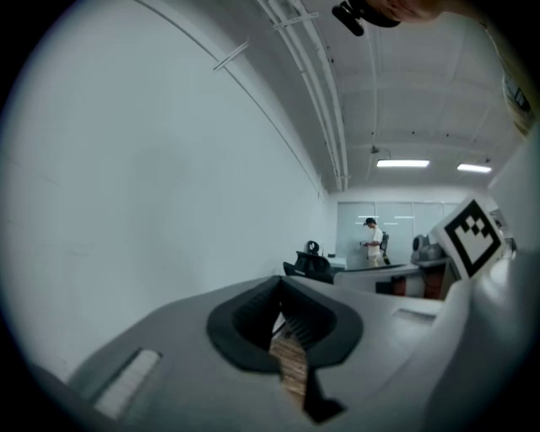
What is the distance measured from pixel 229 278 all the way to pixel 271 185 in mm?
838

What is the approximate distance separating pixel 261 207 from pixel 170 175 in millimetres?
682

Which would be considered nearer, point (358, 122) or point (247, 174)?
point (247, 174)

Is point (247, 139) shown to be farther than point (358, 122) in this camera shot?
No

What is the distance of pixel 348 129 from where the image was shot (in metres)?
2.29

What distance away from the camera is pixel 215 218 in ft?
2.17

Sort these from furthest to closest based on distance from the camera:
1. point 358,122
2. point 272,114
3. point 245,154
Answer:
1. point 358,122
2. point 272,114
3. point 245,154

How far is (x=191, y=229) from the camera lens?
0.55 m

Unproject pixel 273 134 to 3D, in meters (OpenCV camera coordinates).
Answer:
(0.000, -0.834, 1.185)

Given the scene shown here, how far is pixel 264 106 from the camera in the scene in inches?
40.54

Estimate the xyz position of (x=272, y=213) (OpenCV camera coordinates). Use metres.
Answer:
(-0.008, -0.020, 1.181)

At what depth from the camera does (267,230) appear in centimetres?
111.5

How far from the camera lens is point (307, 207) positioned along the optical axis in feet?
6.75

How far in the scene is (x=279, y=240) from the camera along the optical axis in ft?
4.25

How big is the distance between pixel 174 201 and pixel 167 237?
16.1cm

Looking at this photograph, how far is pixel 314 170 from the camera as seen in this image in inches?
98.96

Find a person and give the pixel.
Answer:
(371,240)

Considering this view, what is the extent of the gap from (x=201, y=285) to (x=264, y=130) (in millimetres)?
1289
